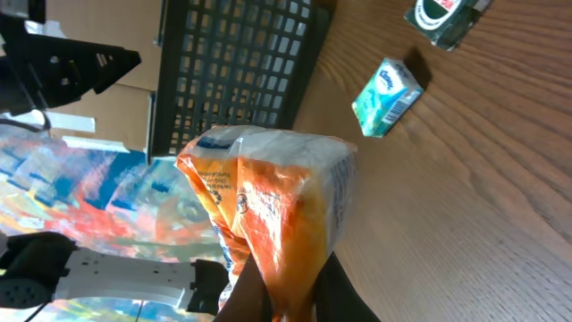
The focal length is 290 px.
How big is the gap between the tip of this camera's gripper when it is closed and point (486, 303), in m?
0.195

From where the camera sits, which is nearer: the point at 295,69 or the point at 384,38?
the point at 384,38

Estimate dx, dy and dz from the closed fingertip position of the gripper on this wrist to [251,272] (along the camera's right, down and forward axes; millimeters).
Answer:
(-8, -6, -22)

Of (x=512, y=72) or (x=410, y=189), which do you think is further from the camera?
(x=410, y=189)

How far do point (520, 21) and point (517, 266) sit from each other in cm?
17.6

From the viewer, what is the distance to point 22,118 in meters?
0.323

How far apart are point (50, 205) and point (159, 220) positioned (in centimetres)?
35.3

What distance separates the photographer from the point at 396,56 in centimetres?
33.9

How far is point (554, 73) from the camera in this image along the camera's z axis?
0.618 feet

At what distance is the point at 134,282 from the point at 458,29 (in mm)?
545

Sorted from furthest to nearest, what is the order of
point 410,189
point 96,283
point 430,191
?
point 96,283 > point 410,189 > point 430,191

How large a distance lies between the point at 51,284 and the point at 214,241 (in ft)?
2.755

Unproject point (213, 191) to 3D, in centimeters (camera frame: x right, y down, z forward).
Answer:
(-2.2, 1.0, 9.0)

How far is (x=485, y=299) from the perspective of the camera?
20.6 cm

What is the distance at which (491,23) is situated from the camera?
23.4 centimetres

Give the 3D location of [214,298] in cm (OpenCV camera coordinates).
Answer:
(-12.0, 24.4, 50.7)

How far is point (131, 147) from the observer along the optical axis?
936 mm

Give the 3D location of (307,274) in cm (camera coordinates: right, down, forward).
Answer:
(0.6, 2.8, 7.2)

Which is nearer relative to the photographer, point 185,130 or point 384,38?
point 384,38

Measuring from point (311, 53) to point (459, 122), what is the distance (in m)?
0.354

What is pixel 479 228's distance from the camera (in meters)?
0.219

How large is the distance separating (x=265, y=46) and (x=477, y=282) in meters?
0.450

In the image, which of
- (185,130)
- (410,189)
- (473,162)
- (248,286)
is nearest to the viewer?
(248,286)

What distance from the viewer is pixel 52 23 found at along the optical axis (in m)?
0.741

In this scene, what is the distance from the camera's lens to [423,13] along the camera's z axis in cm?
27.5

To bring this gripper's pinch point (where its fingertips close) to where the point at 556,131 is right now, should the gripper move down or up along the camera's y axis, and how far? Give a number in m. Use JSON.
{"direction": "up", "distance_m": 0.052}

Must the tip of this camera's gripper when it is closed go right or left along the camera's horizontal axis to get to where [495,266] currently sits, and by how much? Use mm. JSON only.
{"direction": "right", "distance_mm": 151}
